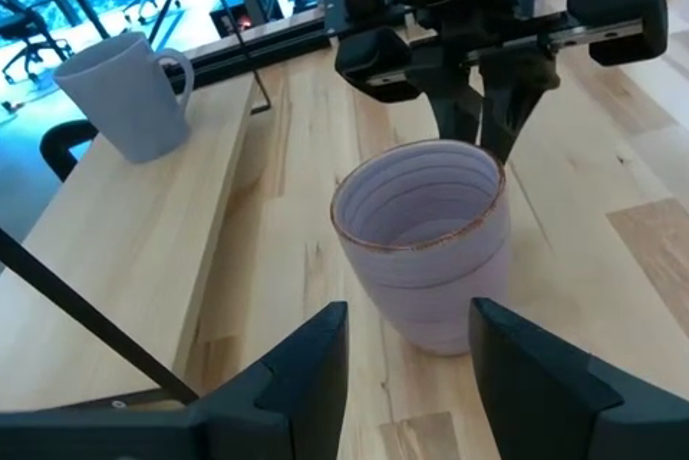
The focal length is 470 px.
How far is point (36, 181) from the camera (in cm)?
245.9
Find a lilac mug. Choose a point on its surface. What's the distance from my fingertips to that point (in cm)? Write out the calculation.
Where the fingertips would meet: at (406, 320), depth ~ 11.0 cm
Lilac mug: at (421, 200), depth ~ 27.0 cm
Forward = object depth - fingertip depth = 27.0 - 11.0 = 16.0 cm
Right of the fingertips ~ 2.3 cm
Down from the fingertips ~ -4.2 cm
Distance = sqrt(forward**2 + right**2 + down**2) = sqrt(16.0**2 + 2.3**2 + (-4.2)**2) = 16.7 cm
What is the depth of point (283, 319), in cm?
32.9
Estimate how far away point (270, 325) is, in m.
0.329
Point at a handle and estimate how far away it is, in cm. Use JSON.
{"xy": [168, 53], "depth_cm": 42.4}
